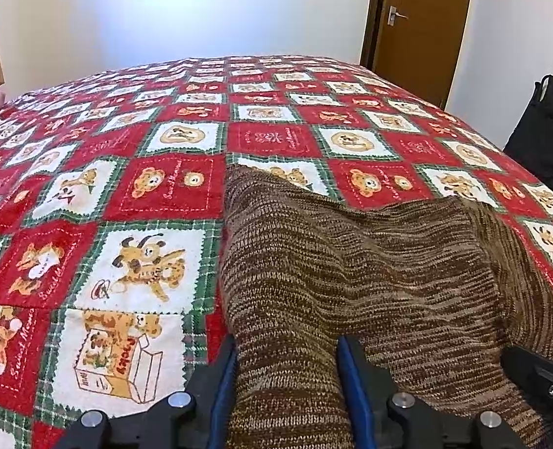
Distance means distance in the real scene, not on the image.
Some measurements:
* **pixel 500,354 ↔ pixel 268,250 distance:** 130 millimeters
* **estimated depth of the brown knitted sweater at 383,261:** 144 millimeters
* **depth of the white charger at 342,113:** not visible
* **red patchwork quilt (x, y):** 90,202
